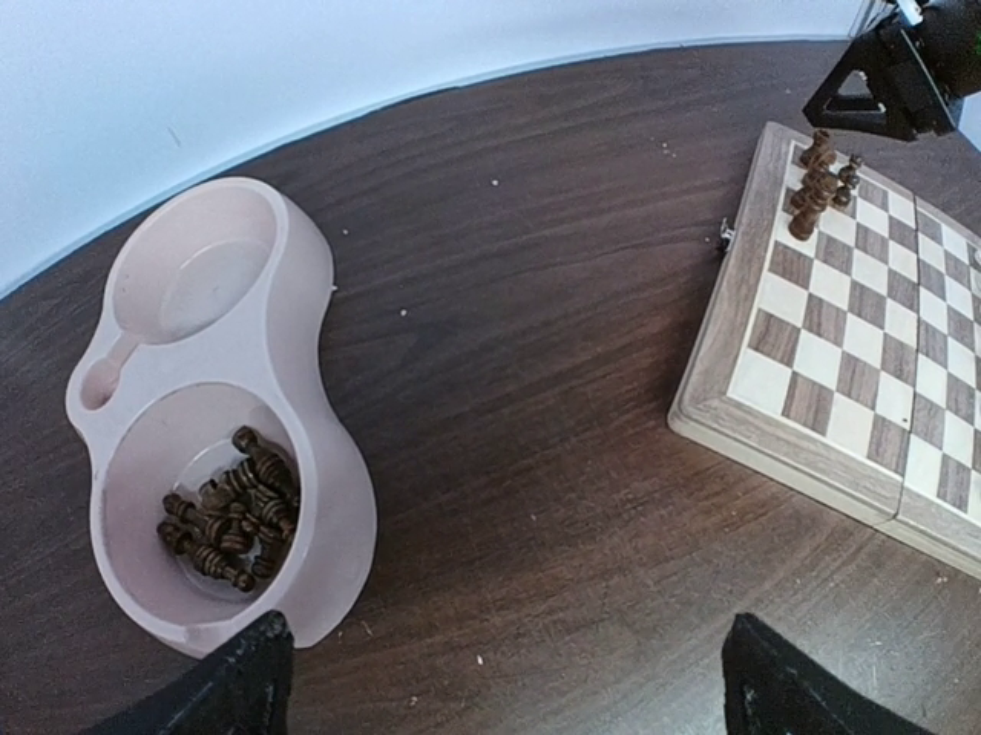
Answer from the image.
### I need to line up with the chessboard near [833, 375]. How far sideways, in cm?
18.6 centimetres right

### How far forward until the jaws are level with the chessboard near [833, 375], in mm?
174 millimetres

